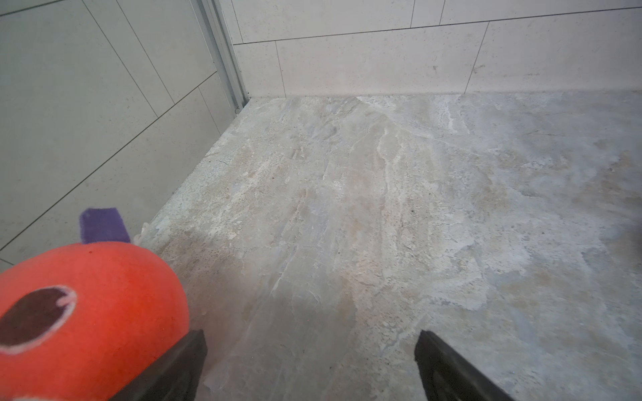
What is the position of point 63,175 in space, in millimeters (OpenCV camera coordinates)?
(-238, -32, 214)

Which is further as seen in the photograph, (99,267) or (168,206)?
(168,206)

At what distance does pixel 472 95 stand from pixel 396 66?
121 mm

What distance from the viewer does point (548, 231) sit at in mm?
177

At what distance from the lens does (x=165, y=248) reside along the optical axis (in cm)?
21.8

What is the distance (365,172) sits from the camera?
0.245 m

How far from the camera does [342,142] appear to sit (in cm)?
28.5

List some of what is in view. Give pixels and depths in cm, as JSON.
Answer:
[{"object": "red plush toy", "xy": [86, 312], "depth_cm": 9.0}]

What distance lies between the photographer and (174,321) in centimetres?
11.2

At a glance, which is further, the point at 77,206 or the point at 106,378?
the point at 77,206

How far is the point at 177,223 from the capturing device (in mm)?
238

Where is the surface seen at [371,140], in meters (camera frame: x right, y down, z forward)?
(0.075, -0.081, 0.280)

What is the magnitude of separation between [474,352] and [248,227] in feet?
0.636

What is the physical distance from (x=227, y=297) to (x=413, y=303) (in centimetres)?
14.0

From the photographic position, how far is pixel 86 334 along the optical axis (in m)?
0.088

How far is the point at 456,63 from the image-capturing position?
1.116 feet

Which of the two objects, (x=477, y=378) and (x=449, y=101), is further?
(x=449, y=101)

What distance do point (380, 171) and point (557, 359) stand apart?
0.179m
